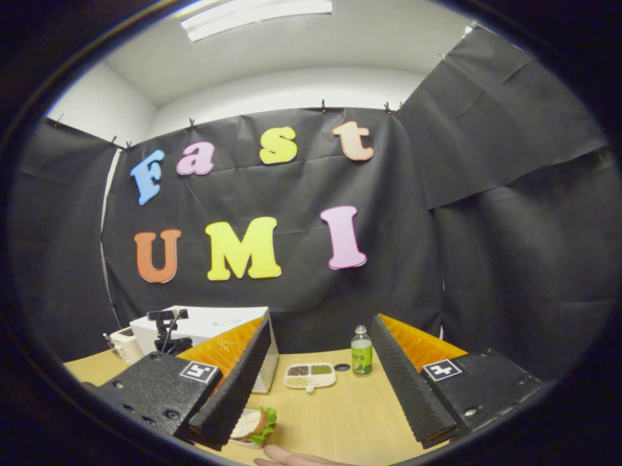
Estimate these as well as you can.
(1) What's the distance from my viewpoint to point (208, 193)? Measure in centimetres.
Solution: Depth: 92.0cm.
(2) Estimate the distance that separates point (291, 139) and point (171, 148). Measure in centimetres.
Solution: Roughly 75.3cm.
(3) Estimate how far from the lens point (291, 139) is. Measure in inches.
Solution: Close to 38.9in.
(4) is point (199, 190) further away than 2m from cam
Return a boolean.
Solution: False
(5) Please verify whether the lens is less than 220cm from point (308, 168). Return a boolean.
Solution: True
